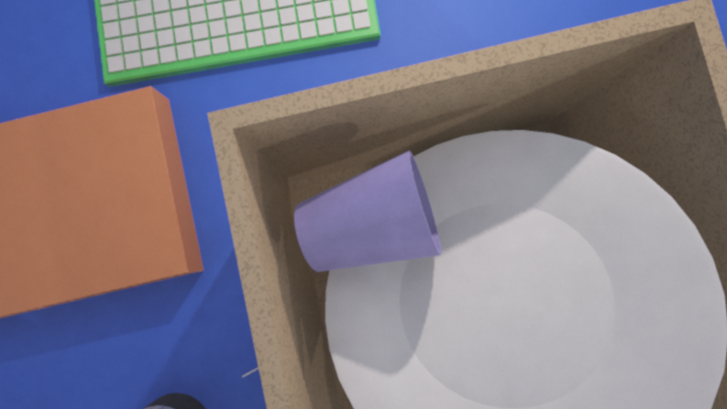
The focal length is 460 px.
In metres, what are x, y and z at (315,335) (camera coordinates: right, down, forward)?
(-0.043, 0.117, 0.410)

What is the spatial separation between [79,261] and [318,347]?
0.818 ft

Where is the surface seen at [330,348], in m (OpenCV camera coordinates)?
(-0.022, 0.095, 0.304)

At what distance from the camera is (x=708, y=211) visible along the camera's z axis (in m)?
0.297

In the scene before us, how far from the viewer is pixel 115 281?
43.9 cm

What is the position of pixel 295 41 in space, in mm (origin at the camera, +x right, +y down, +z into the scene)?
(-72, -172, 491)

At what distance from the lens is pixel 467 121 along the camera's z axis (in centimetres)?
39.7

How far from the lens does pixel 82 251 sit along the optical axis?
1.451 feet

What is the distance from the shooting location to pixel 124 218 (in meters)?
0.445

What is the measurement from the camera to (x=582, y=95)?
0.401 meters

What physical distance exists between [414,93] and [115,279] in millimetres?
342

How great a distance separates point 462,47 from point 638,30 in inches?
9.59

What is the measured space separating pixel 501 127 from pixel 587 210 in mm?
176

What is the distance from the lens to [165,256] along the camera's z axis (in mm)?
441

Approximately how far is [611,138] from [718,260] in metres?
0.126

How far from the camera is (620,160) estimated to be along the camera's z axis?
29.4cm

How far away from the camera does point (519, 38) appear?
503mm

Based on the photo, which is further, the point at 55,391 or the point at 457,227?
the point at 55,391

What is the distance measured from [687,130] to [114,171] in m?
0.474
